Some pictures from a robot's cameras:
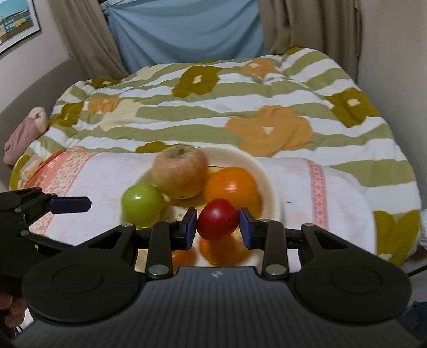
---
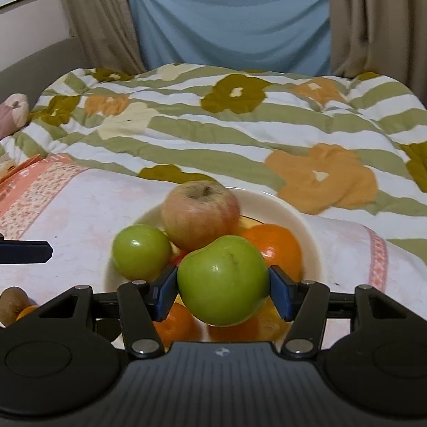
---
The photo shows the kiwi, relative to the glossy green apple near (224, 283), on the left.
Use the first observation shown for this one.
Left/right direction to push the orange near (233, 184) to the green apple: left.
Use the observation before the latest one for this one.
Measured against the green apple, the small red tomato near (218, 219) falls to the right in the image.
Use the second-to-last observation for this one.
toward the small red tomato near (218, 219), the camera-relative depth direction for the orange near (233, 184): closer
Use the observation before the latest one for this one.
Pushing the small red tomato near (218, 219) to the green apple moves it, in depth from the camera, farther
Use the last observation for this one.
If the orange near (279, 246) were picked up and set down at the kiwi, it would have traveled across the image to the left.
